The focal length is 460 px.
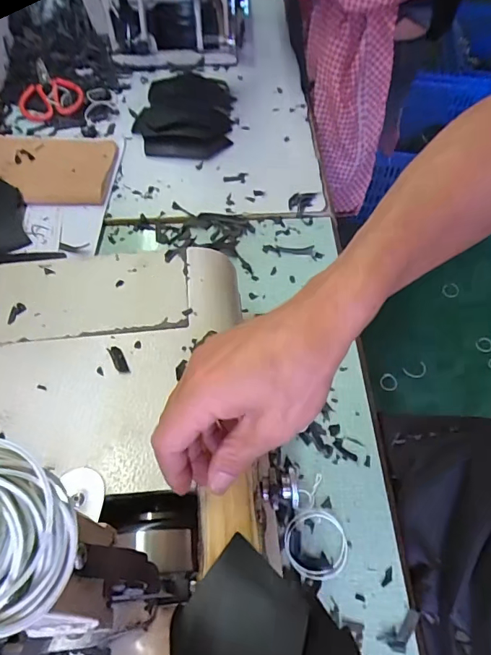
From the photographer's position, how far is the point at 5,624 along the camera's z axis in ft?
0.439

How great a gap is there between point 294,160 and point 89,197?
0.339 m

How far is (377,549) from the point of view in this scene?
0.424m

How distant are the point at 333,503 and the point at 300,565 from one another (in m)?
0.066

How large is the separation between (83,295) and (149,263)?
6.7 cm

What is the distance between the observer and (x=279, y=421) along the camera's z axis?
24.9 cm

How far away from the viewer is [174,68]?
3.382 feet

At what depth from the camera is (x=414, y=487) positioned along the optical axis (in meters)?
0.471

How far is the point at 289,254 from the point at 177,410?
1.376ft

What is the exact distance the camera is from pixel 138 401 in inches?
13.75

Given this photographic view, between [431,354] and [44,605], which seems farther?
[431,354]

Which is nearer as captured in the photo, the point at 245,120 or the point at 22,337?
the point at 22,337

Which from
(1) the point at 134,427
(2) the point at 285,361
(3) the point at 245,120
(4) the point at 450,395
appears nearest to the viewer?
(2) the point at 285,361

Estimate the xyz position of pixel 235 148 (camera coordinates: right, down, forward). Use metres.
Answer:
(-0.018, -0.312, 0.802)

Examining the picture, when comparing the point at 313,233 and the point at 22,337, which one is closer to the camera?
the point at 22,337

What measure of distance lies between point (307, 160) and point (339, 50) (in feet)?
0.848

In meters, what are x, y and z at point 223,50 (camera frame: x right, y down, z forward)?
(-0.050, -0.626, 1.038)

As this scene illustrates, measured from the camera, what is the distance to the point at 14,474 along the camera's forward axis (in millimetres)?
143

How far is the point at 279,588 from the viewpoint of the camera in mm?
271

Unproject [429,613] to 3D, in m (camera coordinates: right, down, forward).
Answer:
(0.164, 0.254, 0.408)

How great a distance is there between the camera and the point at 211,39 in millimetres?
1028

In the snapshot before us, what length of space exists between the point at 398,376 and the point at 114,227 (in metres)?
1.112

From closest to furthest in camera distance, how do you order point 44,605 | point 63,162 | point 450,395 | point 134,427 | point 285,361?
point 44,605 → point 285,361 → point 134,427 → point 63,162 → point 450,395
